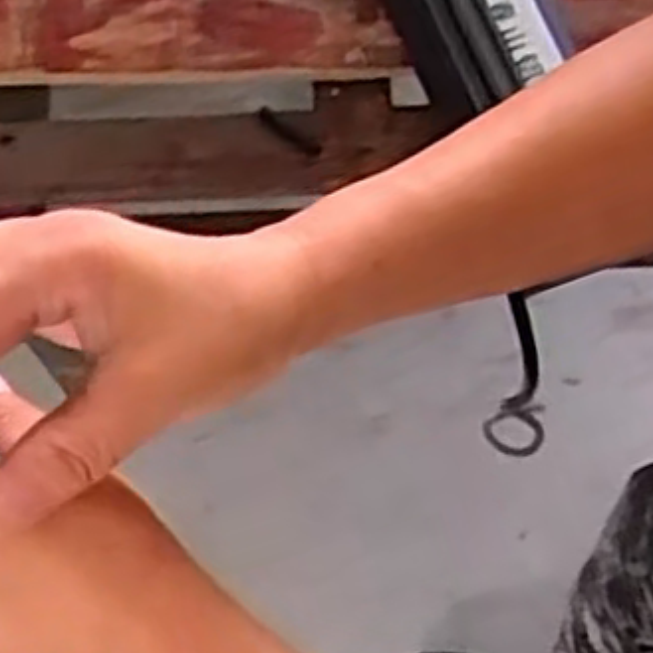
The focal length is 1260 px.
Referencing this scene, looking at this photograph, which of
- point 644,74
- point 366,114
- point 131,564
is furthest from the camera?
point 366,114

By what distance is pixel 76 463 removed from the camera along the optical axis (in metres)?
0.34

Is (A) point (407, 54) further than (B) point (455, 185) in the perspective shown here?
Yes

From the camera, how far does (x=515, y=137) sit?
1.403 feet

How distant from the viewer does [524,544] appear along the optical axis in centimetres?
142.3

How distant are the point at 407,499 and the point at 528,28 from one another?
76.9 centimetres

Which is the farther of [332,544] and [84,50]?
[332,544]

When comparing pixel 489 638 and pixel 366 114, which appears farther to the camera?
pixel 489 638

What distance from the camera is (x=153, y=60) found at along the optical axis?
806mm

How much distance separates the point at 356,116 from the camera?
2.639 feet

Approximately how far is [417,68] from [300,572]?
2.308ft

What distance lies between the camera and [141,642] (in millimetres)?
383

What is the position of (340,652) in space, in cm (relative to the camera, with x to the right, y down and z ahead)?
(1.5, 35.4, 137.5)

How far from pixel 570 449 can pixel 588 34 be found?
2.341ft

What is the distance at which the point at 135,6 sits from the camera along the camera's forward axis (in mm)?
816

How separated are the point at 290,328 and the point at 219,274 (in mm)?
27

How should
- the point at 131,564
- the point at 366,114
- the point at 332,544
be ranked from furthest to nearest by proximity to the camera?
the point at 332,544, the point at 366,114, the point at 131,564

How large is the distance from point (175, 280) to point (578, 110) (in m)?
0.16

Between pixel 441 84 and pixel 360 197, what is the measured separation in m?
0.43

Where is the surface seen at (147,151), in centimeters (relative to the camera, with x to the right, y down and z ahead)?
(-11.4, -11.2, 80.5)

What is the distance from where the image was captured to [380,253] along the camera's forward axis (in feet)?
1.28

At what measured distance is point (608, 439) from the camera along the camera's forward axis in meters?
1.44

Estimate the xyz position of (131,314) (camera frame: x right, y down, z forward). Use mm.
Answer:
(-54, -3, 350)
